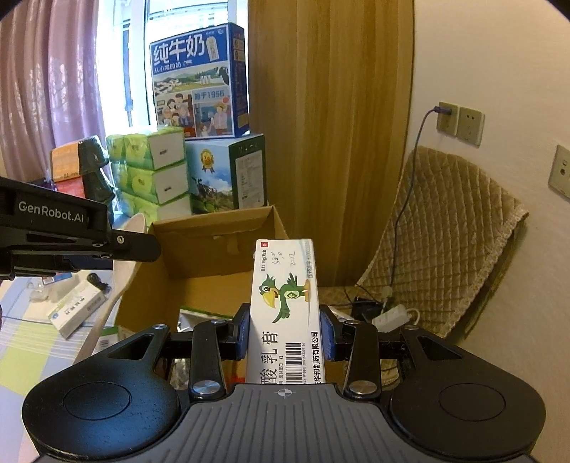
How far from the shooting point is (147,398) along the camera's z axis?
4.8 centimetres

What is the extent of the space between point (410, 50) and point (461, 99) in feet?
0.85

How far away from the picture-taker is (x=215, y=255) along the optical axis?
0.47m

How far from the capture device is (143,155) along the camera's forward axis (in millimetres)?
498

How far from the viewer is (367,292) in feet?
2.88

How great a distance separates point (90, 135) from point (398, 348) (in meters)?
1.79

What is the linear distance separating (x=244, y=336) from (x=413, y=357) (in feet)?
0.22

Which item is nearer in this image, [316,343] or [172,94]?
[316,343]

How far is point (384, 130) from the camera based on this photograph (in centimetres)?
73.9

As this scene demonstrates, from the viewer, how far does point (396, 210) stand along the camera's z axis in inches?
29.94

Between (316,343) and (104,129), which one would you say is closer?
(316,343)

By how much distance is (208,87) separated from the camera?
504mm

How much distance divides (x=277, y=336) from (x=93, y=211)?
0.10m

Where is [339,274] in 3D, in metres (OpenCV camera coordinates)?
(0.215, 0.111, 1.032)

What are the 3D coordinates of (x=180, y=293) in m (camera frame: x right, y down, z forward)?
(-0.186, 0.084, 0.448)

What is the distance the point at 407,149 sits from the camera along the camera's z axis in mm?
775

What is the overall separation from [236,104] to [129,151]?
0.902 feet

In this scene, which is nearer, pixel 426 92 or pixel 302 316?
pixel 302 316

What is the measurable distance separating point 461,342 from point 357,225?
52.9cm

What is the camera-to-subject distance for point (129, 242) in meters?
0.14

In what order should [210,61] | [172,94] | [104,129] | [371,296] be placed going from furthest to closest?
1. [104,129]
2. [371,296]
3. [172,94]
4. [210,61]

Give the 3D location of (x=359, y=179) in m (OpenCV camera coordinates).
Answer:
(0.244, -0.217, 0.822)

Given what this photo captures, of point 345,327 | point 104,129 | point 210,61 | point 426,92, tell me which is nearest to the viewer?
point 345,327
